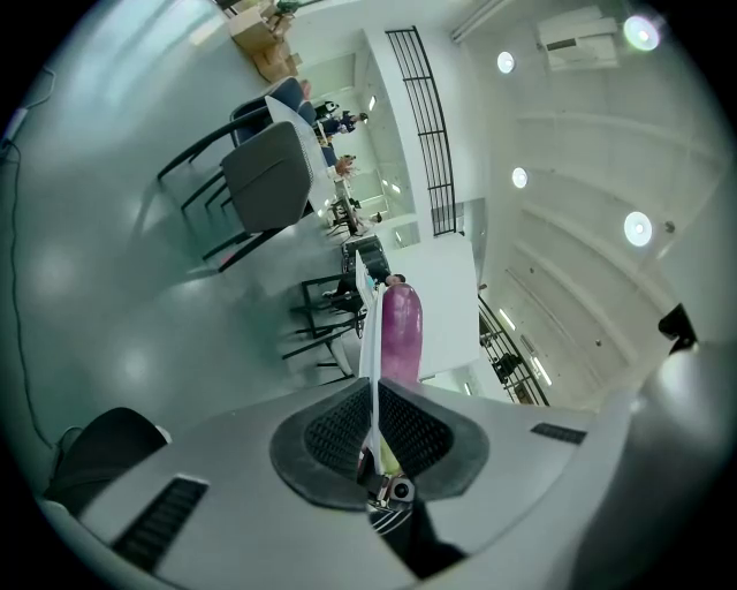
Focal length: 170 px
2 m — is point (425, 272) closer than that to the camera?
Nope
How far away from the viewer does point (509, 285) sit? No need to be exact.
6.3 m
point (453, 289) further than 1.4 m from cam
Yep
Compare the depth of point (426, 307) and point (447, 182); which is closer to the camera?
Point (426, 307)
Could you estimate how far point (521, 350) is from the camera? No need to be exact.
5.4 m
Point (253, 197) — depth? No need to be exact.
0.6 m
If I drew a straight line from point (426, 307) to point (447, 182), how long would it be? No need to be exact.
3.8 m
